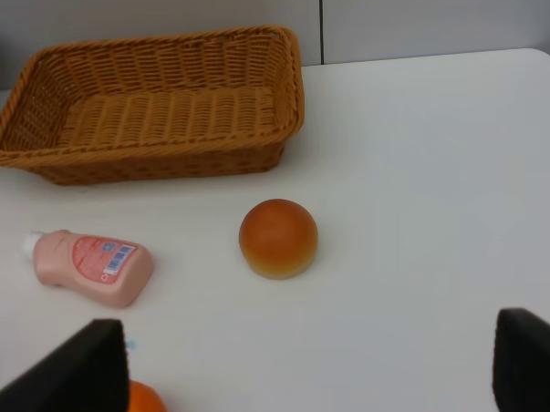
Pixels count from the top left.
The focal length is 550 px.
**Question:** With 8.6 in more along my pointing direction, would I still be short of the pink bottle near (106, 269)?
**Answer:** Yes

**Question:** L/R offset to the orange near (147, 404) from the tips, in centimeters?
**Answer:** Left: 9.0 cm

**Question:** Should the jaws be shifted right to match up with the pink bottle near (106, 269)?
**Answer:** No

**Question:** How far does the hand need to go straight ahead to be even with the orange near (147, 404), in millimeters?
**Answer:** 160 mm

